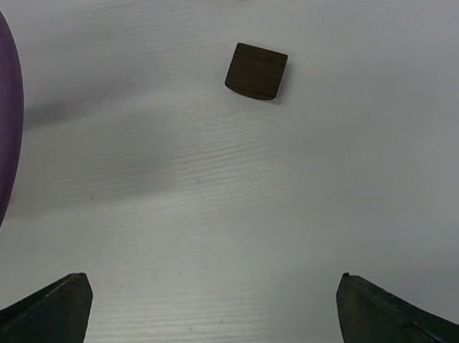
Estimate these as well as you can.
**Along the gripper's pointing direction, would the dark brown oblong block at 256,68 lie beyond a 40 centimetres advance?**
Nope.

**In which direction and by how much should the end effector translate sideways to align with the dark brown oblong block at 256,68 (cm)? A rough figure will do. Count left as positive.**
-3

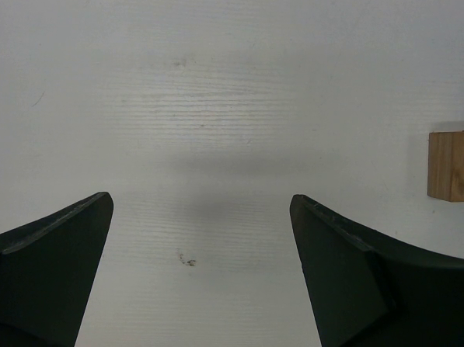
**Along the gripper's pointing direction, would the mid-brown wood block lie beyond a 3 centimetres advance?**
Yep.

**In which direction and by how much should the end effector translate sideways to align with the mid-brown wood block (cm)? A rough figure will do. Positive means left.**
-20

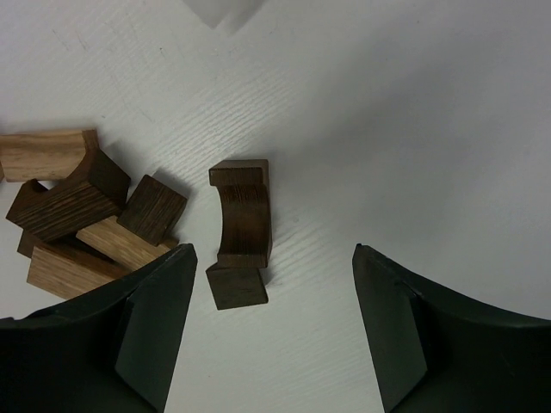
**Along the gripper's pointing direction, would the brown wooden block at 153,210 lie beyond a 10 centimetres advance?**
Nope.

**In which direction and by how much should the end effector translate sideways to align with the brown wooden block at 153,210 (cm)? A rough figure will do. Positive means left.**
7

